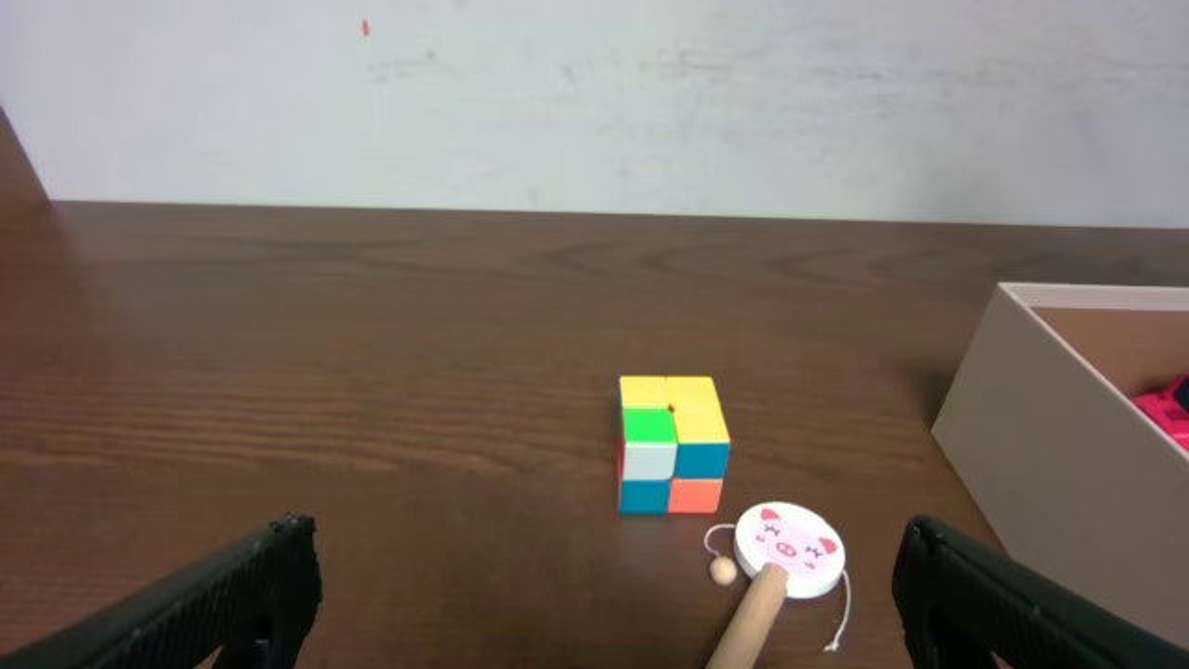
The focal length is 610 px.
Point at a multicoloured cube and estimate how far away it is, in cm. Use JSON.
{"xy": [675, 445], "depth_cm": 27.9}
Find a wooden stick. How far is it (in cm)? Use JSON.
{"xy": [745, 634], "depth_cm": 24.2}
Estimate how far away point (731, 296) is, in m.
0.489
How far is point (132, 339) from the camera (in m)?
0.419
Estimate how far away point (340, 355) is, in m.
0.409
